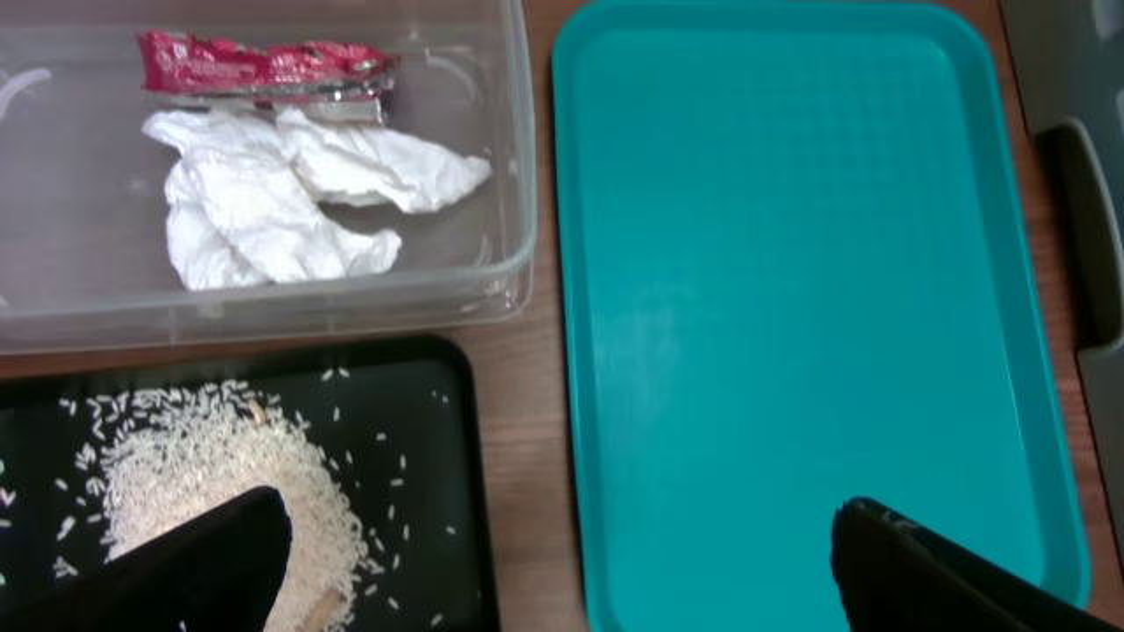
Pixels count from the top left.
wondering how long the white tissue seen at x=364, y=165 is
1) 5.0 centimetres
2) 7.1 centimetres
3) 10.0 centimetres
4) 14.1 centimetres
3
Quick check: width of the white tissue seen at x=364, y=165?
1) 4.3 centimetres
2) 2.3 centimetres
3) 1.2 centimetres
1
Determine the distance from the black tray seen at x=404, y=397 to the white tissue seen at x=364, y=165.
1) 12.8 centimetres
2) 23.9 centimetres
1
